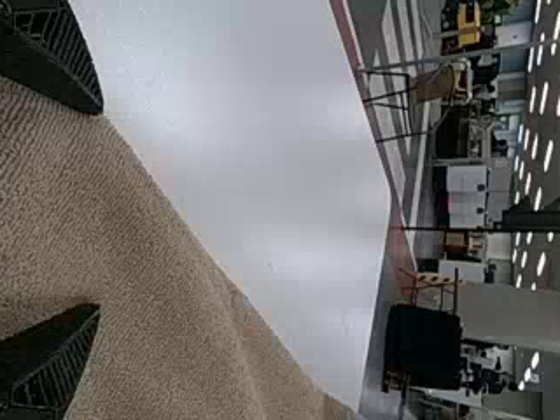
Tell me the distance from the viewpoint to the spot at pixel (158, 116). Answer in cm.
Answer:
21.6
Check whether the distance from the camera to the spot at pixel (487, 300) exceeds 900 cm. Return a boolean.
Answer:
False
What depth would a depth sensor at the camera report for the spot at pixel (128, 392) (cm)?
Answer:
18.6
